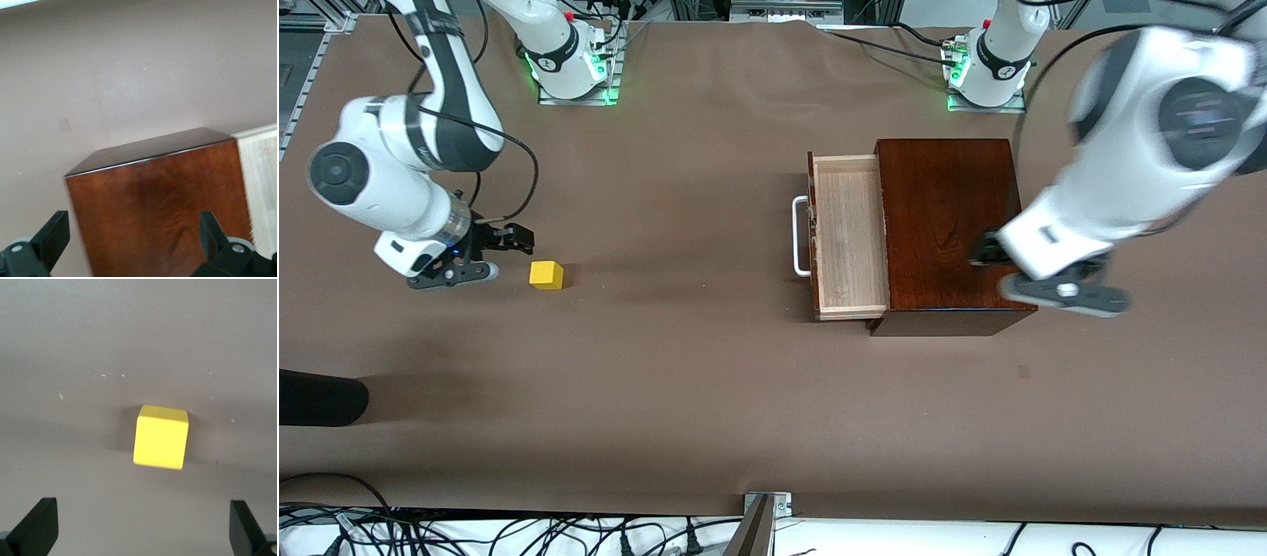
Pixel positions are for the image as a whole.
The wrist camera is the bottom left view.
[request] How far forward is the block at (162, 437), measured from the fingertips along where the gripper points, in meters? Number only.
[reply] 0.126
